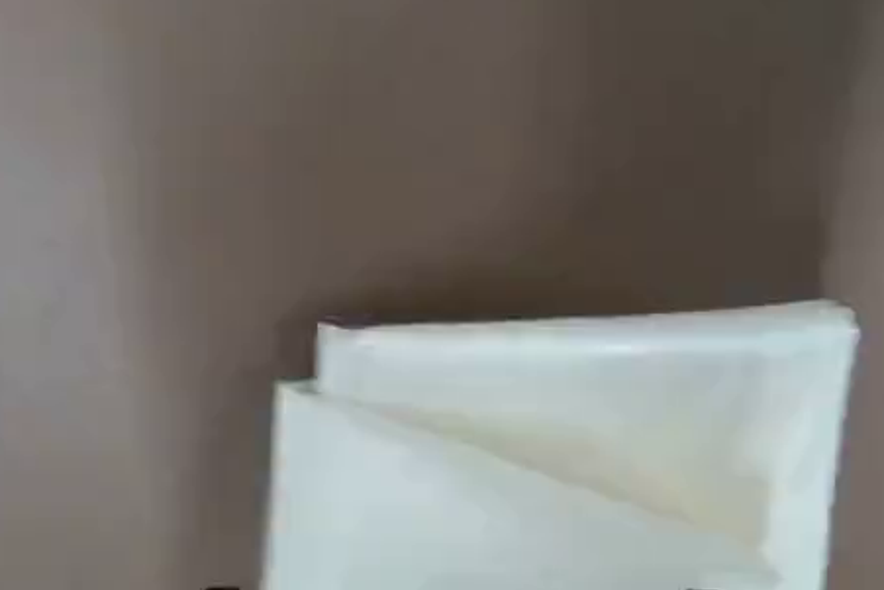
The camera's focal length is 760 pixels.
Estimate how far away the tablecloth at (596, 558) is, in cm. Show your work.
True size ≈ 15.7 cm
Edges: (265, 558), (828, 558)
Size in the image = 828 - 265 = 563 px
Distance = focal length · true size / size in the image = 760 · 15.7 / 563 = 21.2 cm
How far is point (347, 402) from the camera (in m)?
0.193
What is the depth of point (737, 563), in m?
0.214
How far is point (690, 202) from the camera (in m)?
0.260
